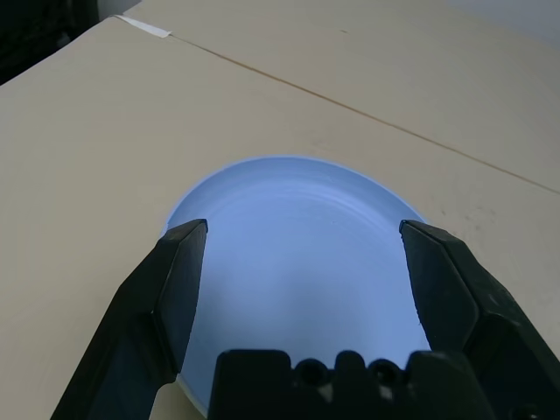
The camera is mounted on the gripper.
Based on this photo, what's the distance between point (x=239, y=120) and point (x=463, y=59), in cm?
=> ~45.4 centimetres
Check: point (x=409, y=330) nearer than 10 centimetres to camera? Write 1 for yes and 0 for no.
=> 0
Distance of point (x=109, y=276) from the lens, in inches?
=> 7.7 inches, roughly.
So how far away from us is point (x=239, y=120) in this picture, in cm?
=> 31.4 centimetres.
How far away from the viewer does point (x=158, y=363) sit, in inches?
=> Around 3.3 inches.
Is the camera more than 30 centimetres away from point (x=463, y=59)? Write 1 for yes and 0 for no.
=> 1
